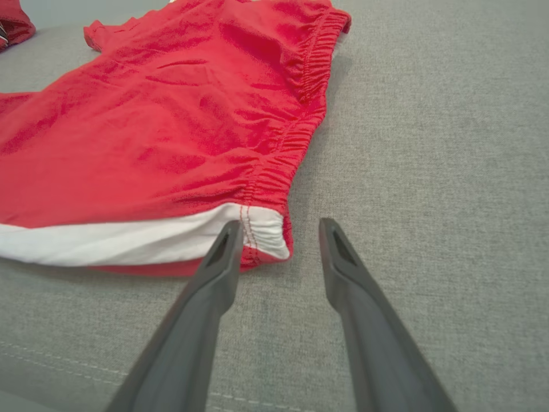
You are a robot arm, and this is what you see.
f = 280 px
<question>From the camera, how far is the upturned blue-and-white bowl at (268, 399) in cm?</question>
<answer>I can't find the upturned blue-and-white bowl in this picture.</answer>
<question>camera to pixel (131, 196) longer than camera to pixel (521, 228)? Yes or no?</question>
<answer>yes</answer>
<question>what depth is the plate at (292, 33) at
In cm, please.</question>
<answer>The camera can't see the plate from here.</answer>
<question>Looking at this photo, what's the depth of pixel (384, 138) in cm?</question>
<answer>Roughly 16.8 cm.</answer>
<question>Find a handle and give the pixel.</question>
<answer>This photo doesn't show any handle.</answer>
